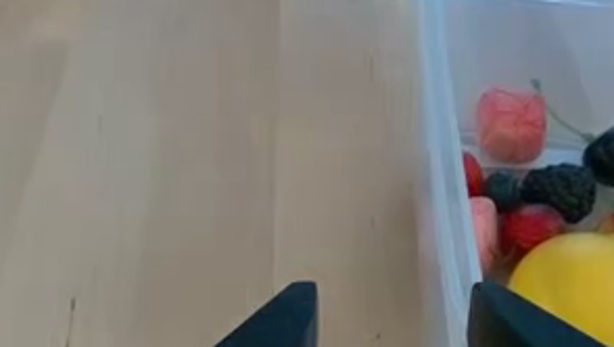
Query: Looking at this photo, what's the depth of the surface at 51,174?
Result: About 11 inches.
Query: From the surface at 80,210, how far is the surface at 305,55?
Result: About 5 inches.
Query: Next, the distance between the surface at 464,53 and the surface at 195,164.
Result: About 6 inches.
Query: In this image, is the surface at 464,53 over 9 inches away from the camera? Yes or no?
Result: Yes.
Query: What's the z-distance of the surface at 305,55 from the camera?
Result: About 13 inches.
